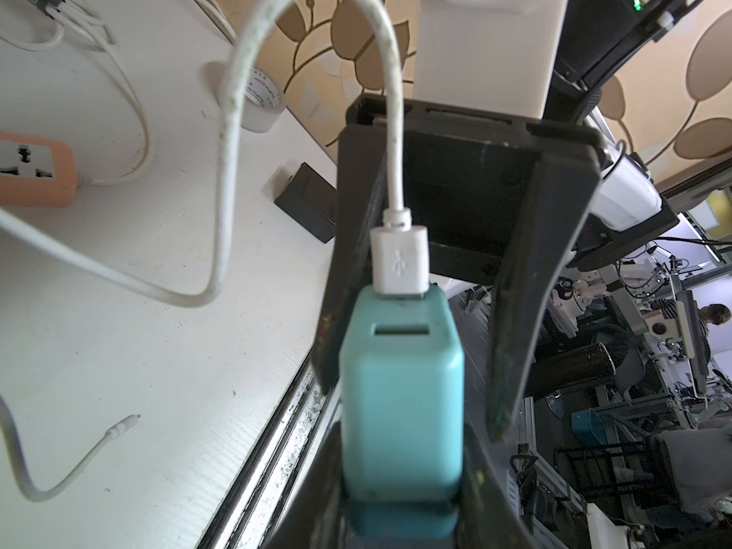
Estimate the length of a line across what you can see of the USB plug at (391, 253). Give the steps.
Physical size ≈ 1.7 cm
Opposite edges: (371, 254), (428, 252)
Apparent size = √((428 − 371)² + (254 − 252)²) = 57 px
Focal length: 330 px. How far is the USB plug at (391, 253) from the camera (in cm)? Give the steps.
Distance from the camera = focal length × physical size ÷ apparent size = 330 × 1.7 ÷ 57 = 9.8 cm
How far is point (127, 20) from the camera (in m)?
0.444
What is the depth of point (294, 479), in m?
0.360
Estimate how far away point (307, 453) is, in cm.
38.1
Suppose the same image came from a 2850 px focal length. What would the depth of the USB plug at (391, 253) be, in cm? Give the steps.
Distance from the camera = focal length × physical size ÷ apparent size = 2850 × 1.7 ÷ 57 = 85.0 cm
